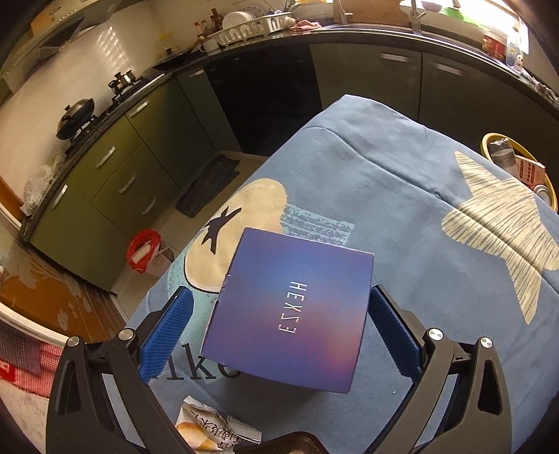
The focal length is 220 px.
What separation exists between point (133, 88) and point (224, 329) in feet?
5.064

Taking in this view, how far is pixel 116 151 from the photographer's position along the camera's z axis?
0.862m

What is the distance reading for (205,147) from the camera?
1.398 meters

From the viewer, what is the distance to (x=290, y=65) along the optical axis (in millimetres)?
672

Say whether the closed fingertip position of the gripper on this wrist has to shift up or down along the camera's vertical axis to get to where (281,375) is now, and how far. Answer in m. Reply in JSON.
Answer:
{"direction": "down", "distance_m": 0.031}

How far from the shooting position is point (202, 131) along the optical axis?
131.1 centimetres

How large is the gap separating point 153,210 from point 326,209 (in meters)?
1.325

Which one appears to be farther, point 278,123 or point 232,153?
point 232,153

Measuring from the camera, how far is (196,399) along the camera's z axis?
12.1 centimetres

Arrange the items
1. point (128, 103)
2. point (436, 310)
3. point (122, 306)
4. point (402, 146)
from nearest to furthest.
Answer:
point (436, 310) → point (402, 146) → point (128, 103) → point (122, 306)

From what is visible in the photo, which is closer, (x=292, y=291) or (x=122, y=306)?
(x=292, y=291)

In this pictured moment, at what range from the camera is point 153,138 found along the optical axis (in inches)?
40.53

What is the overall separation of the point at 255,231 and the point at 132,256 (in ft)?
3.766

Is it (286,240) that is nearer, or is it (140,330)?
(140,330)

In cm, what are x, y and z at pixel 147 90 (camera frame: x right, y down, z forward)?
(-74.2, -79.8, 85.7)

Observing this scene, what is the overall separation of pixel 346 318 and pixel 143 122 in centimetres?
132.8

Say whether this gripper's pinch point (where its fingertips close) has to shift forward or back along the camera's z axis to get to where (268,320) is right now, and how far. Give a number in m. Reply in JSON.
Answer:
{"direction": "back", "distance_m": 0.034}

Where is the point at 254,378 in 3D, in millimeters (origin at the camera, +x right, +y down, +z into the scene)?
(-17, 110, 131)

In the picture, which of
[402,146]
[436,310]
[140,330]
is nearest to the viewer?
[140,330]

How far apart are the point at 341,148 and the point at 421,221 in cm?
11.5

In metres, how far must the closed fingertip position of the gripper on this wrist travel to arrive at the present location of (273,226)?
0.063

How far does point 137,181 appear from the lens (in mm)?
1043

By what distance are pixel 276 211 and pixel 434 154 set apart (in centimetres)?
20.8

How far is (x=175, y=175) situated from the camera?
1269 mm

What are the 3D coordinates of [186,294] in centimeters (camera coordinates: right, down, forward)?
(-4.8, 3.3, 10.2)

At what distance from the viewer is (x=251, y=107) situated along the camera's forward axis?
0.978 metres

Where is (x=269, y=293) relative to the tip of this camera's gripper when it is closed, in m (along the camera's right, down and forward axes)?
(-0.004, -0.003, -0.027)
